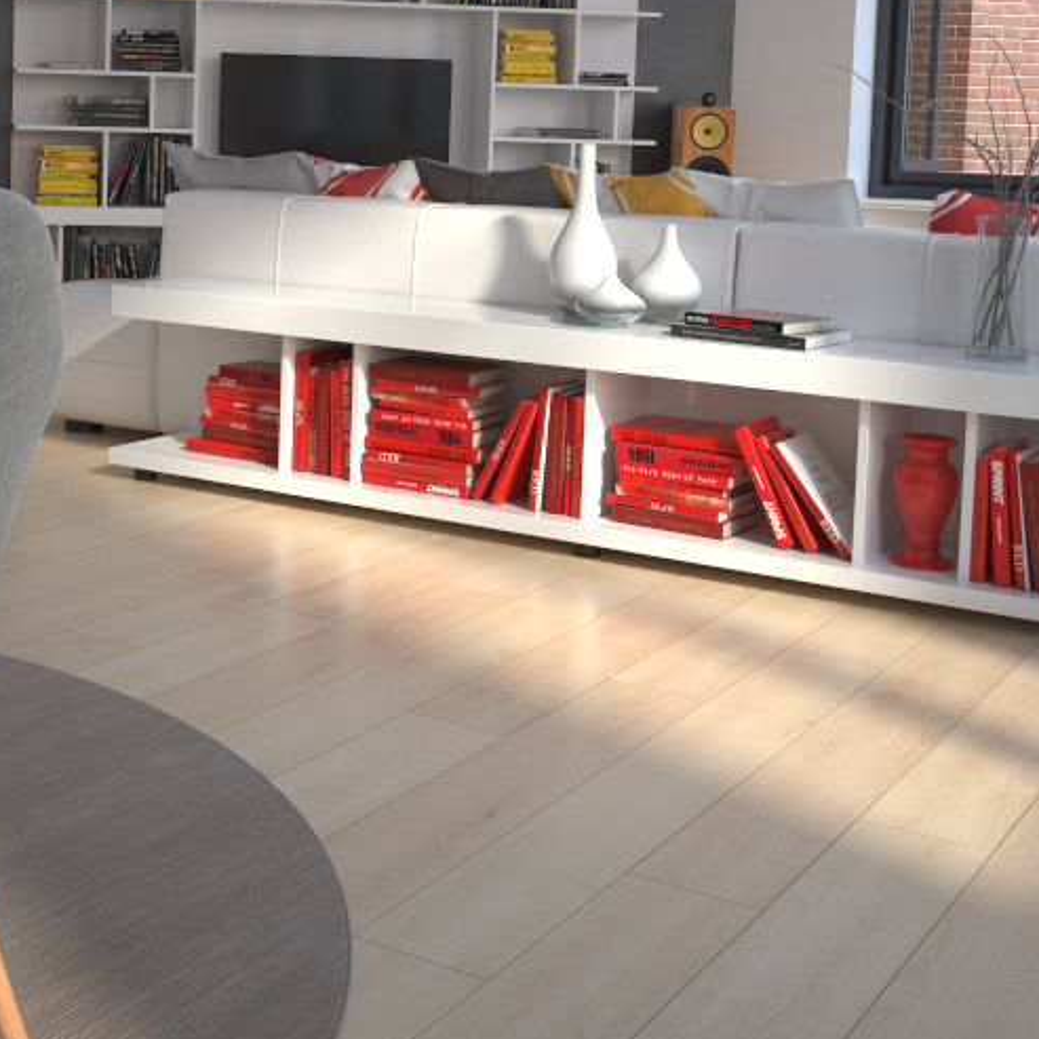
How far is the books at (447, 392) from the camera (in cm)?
441.3
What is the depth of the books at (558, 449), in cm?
422.9
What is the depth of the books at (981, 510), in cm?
368.3
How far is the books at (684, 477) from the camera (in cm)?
407.1
